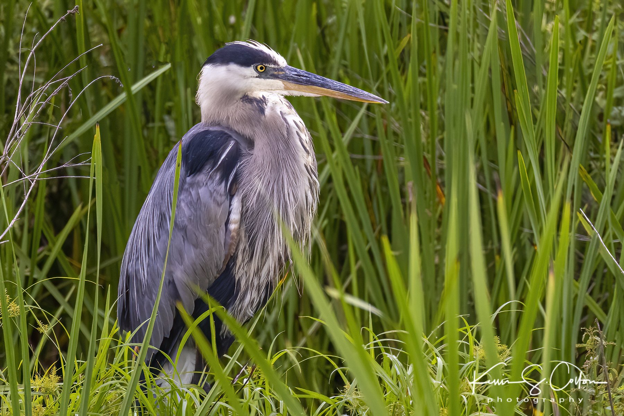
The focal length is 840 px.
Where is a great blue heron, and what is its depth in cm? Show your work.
Pixel: (224, 203)
Edge pixels: (155, 365), (284, 61)
Apparent size = √((284 − 155)² + (365 − 61)²) = 330 px
True size ≈ 43.0 cm
Distance = focal length × true size ÷ apparent size = 840 × 43.0 ÷ 330 = 109.5 cm
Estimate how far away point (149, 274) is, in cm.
110.7
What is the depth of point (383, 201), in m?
1.165
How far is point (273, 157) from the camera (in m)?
1.098
